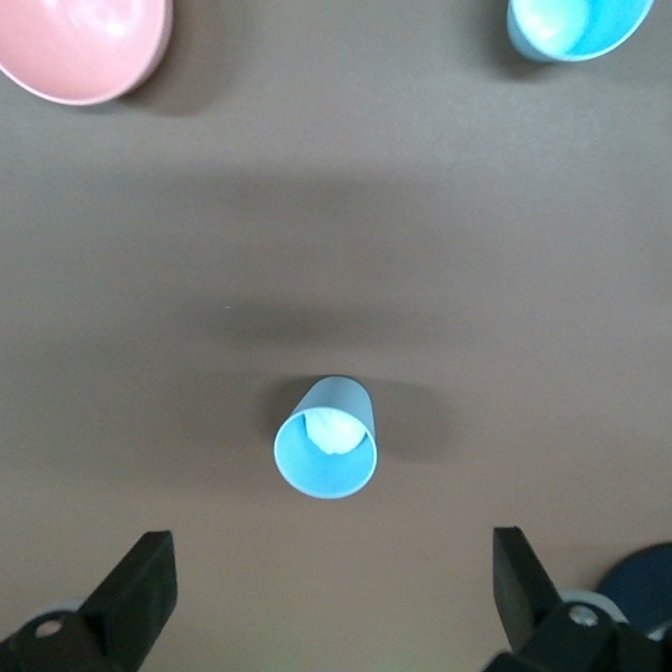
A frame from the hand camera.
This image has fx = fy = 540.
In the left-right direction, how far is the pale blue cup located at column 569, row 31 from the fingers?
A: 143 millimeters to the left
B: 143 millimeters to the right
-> B
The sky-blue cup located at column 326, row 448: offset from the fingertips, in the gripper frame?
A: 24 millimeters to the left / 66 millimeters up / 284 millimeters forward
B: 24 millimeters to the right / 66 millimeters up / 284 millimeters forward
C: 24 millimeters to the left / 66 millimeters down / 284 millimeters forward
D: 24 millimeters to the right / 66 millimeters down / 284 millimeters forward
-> C
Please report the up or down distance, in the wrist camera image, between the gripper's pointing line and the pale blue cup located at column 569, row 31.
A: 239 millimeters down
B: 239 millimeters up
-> B
